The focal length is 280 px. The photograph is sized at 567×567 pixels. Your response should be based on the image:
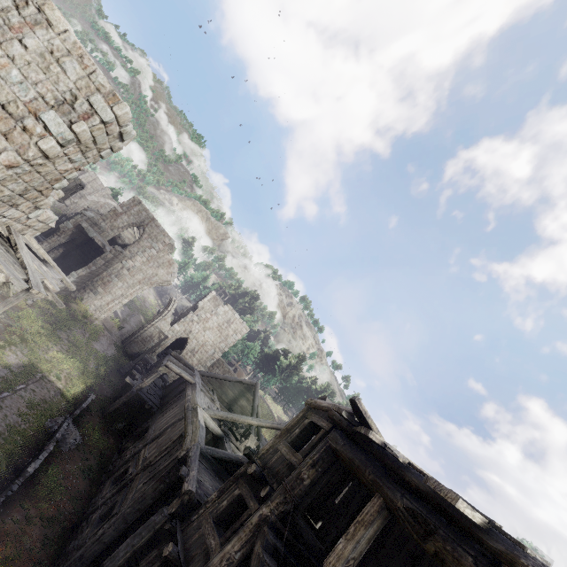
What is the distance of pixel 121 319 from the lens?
33719 mm

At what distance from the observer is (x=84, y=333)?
934 inches

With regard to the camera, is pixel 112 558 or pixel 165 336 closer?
pixel 112 558

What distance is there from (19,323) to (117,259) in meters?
10.4

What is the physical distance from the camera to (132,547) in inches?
328

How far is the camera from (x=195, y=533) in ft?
26.0

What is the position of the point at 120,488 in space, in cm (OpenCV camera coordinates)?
(-697, 875, 1209)

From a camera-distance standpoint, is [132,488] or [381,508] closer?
[381,508]

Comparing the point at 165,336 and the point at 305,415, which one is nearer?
the point at 305,415

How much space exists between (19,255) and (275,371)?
64039 mm

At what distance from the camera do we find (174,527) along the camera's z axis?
8.34 metres

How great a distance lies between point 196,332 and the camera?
31.6 meters

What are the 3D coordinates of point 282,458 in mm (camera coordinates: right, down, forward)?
(-40, 5289, 8570)

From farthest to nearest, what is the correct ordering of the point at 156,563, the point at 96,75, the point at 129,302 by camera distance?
the point at 129,302 > the point at 156,563 > the point at 96,75

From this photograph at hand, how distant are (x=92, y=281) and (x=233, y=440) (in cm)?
2155

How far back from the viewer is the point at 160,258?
3047 cm

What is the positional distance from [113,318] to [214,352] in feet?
38.8

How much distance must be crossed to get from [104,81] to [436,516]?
12.2 meters

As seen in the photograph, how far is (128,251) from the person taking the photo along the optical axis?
29.0m

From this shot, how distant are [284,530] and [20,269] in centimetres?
997

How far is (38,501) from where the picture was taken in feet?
36.2

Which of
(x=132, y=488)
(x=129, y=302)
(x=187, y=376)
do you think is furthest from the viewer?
(x=129, y=302)

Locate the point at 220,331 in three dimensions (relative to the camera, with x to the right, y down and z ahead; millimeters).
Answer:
(-7269, 5540, 32531)
